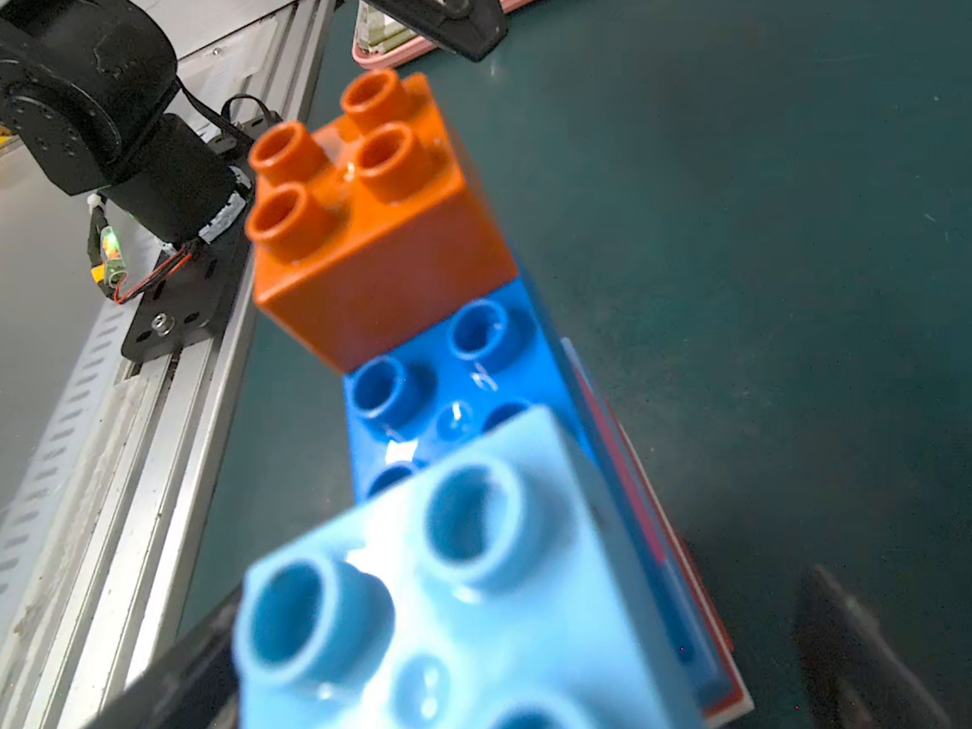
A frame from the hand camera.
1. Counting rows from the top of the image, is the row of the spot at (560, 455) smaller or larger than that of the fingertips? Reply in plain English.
The row number is smaller for the spot at (560, 455).
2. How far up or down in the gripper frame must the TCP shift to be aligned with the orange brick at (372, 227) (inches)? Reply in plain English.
Just 2.3 in up.
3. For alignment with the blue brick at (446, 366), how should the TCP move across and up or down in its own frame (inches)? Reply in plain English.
0.4 in left and 1.6 in up, then it's aligned.
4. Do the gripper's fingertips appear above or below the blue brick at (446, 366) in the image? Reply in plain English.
The gripper's fingertips appear below the blue brick at (446, 366) in the image.
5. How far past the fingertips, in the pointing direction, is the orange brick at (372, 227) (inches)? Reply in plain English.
0.4 in along the approach axis.
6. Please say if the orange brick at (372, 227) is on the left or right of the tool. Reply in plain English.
From what I can see, left.
